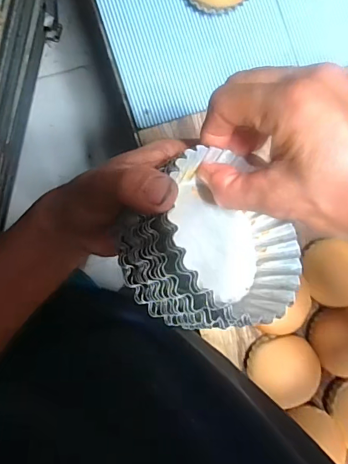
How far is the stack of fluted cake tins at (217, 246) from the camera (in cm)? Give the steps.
Endpoints: (200, 145), (200, 330)
Physical size ≈ 11.5 cm
Size in pixels = 330 - 145 = 185 px
Focal length ≈ 410 px
Distance from the camera = focal length · physical size / size in pixels = 410 · 11.5 / 185 = 25.5 cm
